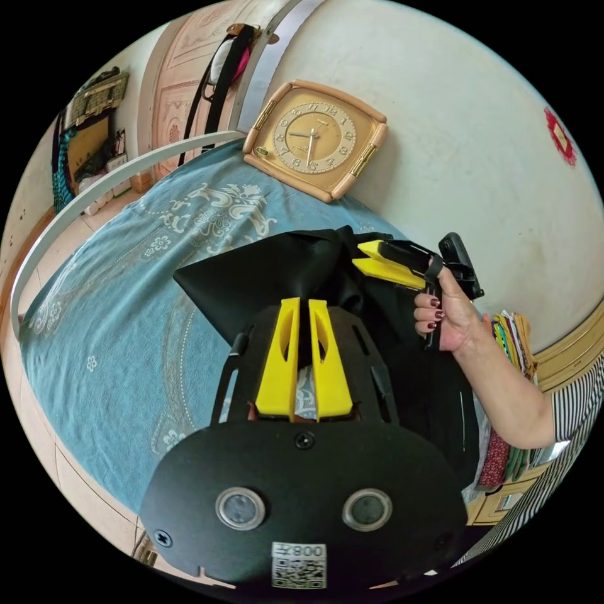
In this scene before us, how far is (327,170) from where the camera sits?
56.5cm

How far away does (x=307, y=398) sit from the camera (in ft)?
1.01

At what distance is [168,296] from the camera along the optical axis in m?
0.29

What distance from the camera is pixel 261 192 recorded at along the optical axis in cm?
51.2

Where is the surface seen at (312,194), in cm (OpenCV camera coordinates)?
(2.9, -44.2, 60.0)

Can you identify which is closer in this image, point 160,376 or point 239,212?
point 160,376

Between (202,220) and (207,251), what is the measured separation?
0.359 feet

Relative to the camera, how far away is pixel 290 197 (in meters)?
0.56

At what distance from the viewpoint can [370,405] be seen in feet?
0.20

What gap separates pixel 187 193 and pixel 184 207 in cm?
7.3

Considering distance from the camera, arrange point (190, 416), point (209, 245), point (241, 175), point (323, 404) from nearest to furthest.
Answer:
point (323, 404) < point (190, 416) < point (209, 245) < point (241, 175)

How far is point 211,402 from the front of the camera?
0.814 feet

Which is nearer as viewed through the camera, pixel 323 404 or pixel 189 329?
pixel 323 404

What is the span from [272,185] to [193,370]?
63.3 centimetres

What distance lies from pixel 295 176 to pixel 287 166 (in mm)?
59

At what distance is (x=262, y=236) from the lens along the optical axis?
0.43m

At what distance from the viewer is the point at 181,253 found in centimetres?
32.3

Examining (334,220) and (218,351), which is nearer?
(218,351)

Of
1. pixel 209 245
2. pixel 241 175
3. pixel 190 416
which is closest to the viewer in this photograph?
pixel 190 416

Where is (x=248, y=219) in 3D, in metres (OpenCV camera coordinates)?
(-0.156, -0.243, 0.435)

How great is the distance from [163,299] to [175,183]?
43.2 cm

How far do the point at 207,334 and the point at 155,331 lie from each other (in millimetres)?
103

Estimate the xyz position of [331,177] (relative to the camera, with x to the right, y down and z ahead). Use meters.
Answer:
(0.105, -0.514, 0.575)
